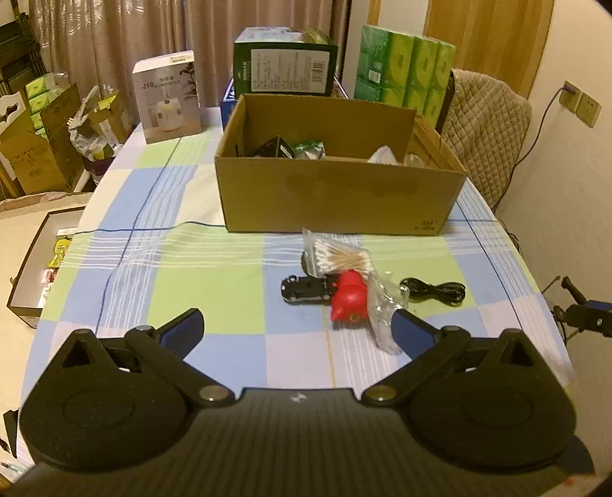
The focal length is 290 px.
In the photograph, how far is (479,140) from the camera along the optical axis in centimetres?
76.3

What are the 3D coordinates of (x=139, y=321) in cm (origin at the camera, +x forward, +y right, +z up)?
(30.3, -19.6, -9.7)

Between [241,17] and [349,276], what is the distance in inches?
57.63

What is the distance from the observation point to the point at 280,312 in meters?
0.332

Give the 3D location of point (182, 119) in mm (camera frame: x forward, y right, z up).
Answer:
(554, -257, 272)

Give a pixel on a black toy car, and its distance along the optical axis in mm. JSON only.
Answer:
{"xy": [304, 289], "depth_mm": 334}

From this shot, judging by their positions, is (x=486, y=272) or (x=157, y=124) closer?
(x=486, y=272)

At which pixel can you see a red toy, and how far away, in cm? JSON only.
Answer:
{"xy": [349, 300], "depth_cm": 30.0}

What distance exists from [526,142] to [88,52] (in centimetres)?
216.9

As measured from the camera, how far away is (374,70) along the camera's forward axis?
1.698 ft

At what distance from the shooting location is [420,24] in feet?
1.855

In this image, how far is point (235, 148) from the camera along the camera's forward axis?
1.328 feet

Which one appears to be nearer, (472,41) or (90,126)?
(472,41)

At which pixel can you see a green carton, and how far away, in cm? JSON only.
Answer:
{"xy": [285, 71], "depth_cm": 48.9}

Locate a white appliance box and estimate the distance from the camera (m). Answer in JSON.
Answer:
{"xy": [166, 101], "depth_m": 0.507}

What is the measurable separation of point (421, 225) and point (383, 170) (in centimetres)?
13.2

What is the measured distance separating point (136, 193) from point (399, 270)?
461 mm

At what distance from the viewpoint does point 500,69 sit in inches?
24.42

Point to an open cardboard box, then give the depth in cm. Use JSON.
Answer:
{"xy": [337, 199], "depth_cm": 36.5}

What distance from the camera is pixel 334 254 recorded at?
356 millimetres

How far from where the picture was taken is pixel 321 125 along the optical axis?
499 mm

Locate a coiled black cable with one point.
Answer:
(436, 291)

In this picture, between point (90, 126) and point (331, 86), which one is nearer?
point (331, 86)
